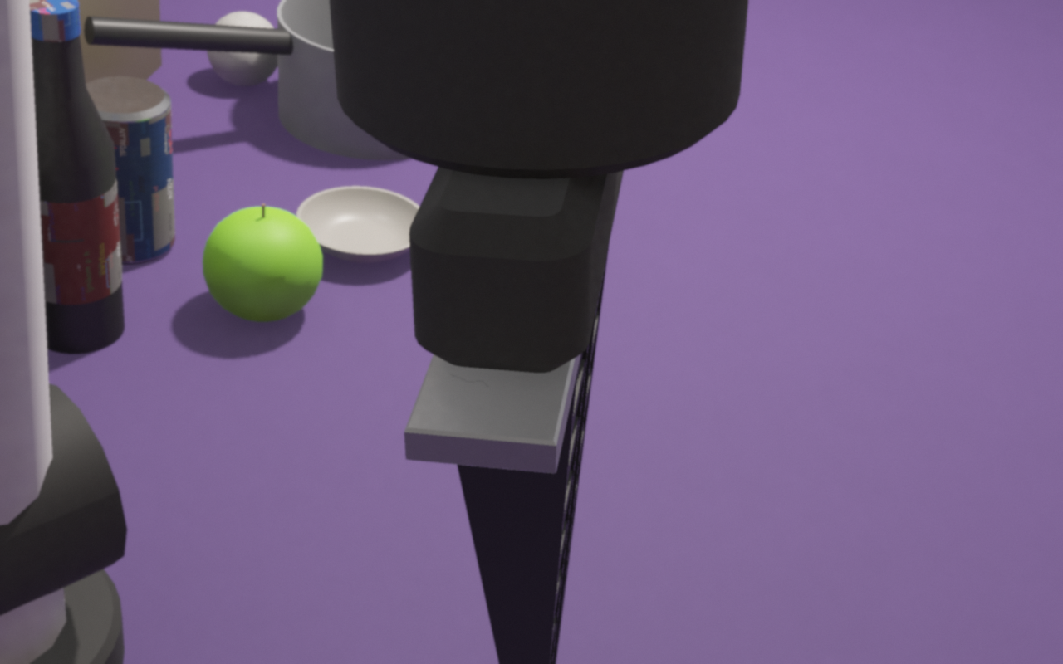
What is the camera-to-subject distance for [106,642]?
647 millimetres

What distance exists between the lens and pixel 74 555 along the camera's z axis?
23.59 inches

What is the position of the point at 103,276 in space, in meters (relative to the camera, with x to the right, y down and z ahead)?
(-0.276, -0.036, 0.858)

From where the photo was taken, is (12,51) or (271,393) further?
(271,393)

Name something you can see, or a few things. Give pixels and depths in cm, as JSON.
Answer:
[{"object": "bowl", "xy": [360, 222], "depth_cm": 105.3}, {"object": "bottle", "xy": [74, 190], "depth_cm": 81.2}]

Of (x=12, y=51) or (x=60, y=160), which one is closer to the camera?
(x=12, y=51)

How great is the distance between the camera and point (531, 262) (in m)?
0.19

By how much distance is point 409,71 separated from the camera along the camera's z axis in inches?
7.69

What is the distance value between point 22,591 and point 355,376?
33.7 centimetres

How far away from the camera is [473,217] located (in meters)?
0.19

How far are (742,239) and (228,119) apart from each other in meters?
0.46

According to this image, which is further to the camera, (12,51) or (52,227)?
(52,227)

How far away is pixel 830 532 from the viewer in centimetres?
83.0

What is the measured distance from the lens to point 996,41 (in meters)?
1.58

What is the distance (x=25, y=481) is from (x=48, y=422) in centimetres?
2.7

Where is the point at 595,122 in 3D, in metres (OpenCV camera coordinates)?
(0.009, -0.031, 0.194)

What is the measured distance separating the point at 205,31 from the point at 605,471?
500 mm

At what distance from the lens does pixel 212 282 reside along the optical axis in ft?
2.96
